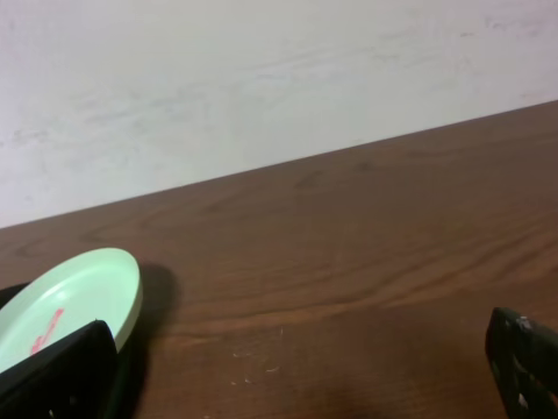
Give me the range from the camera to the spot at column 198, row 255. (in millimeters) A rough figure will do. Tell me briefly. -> It's roughly 454mm from the lens.
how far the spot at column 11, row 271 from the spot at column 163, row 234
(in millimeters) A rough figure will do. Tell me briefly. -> Best guess: 225mm.
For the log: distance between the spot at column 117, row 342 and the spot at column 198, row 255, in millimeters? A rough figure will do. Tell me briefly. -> Estimated: 162mm.
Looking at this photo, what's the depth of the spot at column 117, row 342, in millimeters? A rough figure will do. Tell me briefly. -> Around 305mm.
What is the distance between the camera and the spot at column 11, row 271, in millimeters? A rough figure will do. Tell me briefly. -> Roughly 536mm from the viewpoint.
